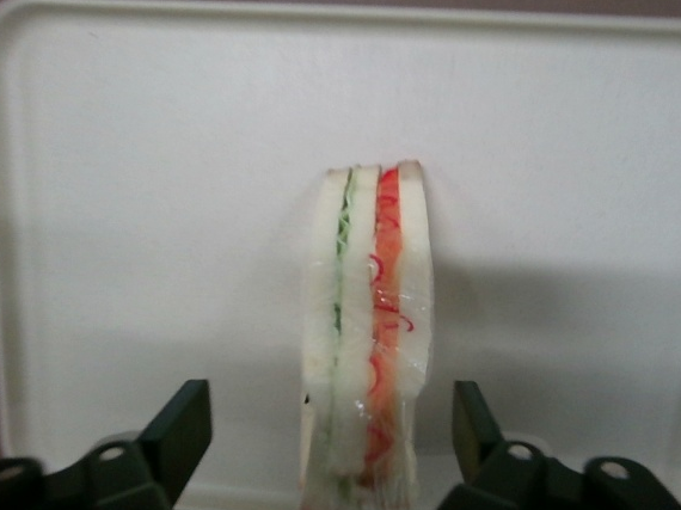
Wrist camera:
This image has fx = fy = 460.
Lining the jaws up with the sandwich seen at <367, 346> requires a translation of 11 millimetres to the right and 15 millimetres up.
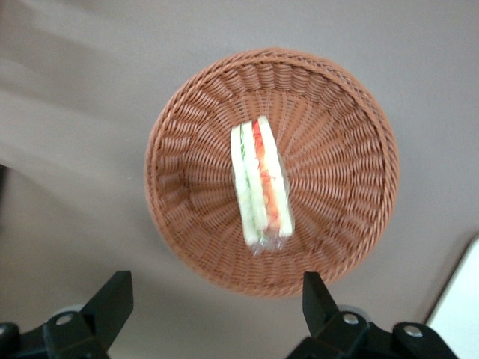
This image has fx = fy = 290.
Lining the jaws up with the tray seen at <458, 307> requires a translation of 317 millimetres to the right and 159 millimetres down.
